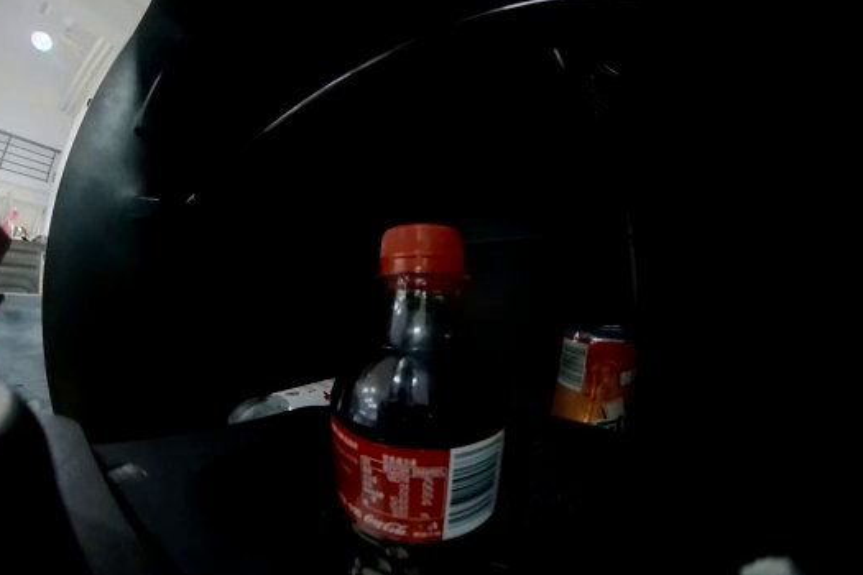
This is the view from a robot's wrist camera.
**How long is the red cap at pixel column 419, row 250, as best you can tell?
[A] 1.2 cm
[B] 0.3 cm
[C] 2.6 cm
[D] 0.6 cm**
[C]

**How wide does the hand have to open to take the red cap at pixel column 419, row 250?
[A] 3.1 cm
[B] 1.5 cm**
[B]

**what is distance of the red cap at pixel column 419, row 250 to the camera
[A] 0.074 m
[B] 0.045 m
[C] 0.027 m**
[A]

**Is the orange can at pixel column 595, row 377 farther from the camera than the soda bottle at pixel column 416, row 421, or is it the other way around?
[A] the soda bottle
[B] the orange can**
[B]

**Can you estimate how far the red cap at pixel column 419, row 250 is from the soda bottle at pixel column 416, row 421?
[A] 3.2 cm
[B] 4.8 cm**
[B]

